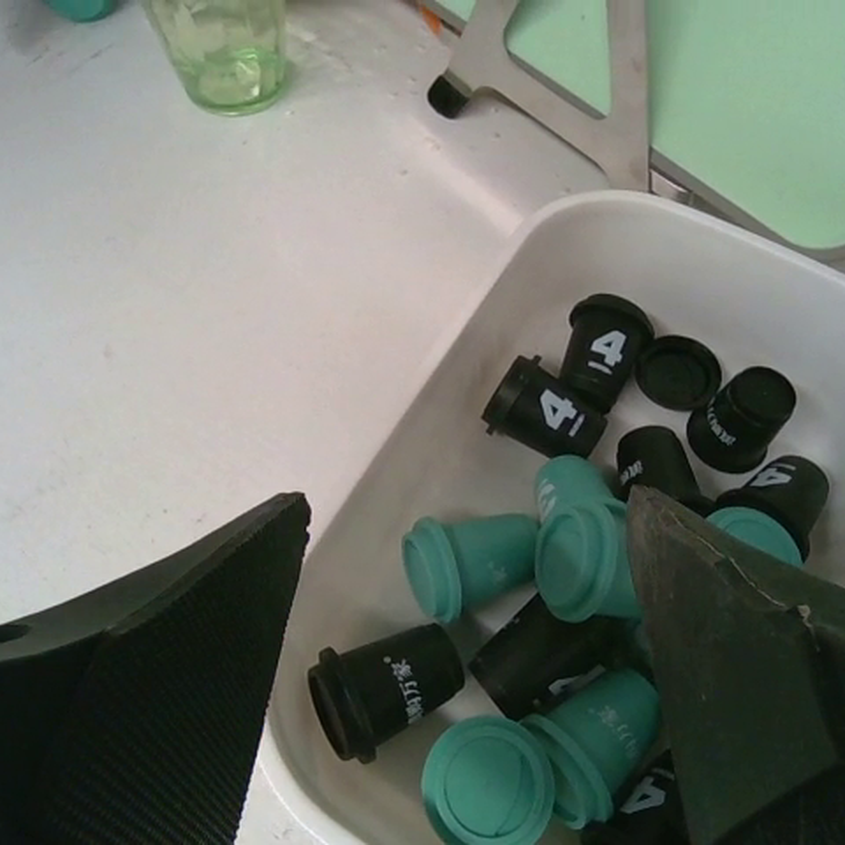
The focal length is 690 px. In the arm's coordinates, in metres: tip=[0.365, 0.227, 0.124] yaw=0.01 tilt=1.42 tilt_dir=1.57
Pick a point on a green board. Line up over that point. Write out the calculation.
Green board: pixel (807, 110)
Spot straight below the gripper: (434, 622)
Gap right in the image ≈ 0.138 m
Gap up in the image ≈ 0.177 m
Image right, in the arm's axes = (cos(yaw), sin(yaw)) = (cos(0.01), sin(0.01)) = (1.000, 0.010)
Image up, in the arm's axes = (-sin(yaw), cos(yaw)) = (-0.010, 1.000)
Move = gap right × image right + gap up × image up = 0.138 × (1.000, 0.010) + 0.177 × (-0.010, 1.000) = (0.136, 0.178) m
Goal = tip + move = (0.365, 0.227) + (0.136, 0.178) = (0.501, 0.405) m
Length of the move = √(0.136² + 0.178²) = 0.224 m
Lined up to begin with (within 0.02 m)? 0.224 ≥ 0.02, so no
